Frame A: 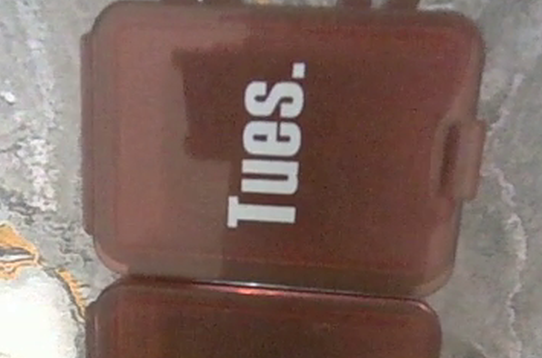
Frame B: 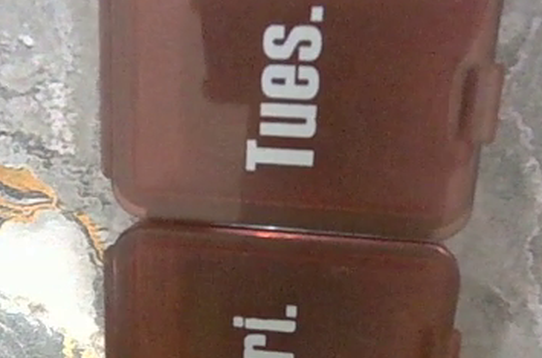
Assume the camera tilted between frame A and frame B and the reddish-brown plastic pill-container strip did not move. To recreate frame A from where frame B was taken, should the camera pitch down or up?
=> up
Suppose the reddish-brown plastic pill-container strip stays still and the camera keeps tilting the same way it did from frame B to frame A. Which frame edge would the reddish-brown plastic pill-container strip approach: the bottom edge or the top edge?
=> the bottom edge
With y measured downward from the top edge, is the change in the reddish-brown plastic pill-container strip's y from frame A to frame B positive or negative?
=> negative
